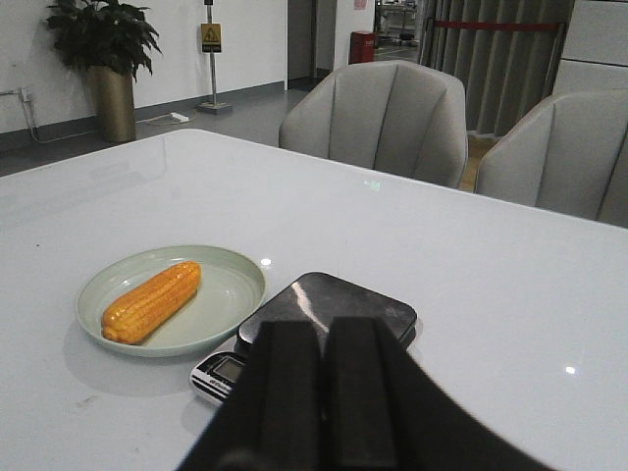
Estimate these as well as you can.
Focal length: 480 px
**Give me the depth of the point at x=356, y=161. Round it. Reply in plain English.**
The z-distance from the camera to the point at x=356, y=161 is 50 inches.

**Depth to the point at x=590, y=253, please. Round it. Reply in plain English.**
The picture puts the point at x=590, y=253 at a depth of 27 inches.

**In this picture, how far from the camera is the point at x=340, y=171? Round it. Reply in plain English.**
From where the picture was taken, the point at x=340, y=171 is about 38 inches away.

